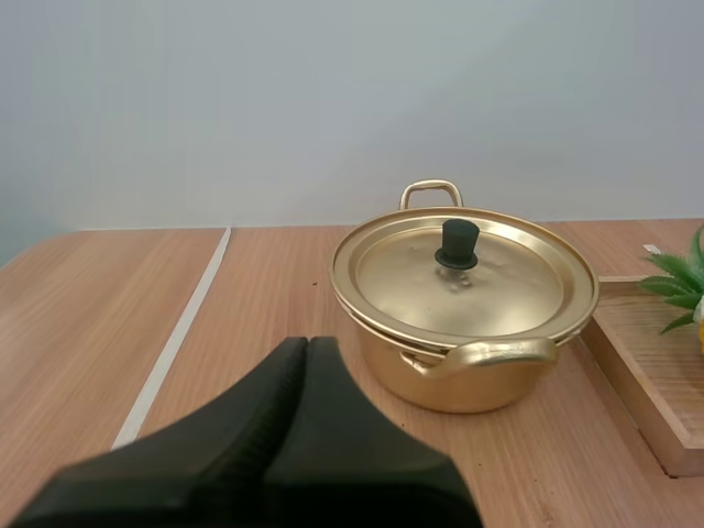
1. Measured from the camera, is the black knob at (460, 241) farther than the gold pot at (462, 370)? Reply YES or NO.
YES
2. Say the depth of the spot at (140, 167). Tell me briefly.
The range from the camera to the spot at (140, 167) is 46.4 centimetres.
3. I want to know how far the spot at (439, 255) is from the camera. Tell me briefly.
Looking through the camera, the spot at (439, 255) is about 28.5 centimetres away.
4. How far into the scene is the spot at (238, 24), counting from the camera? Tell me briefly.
The depth of the spot at (238, 24) is 39.0 centimetres.
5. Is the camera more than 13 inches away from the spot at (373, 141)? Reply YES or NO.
YES
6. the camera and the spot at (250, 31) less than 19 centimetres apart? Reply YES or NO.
NO
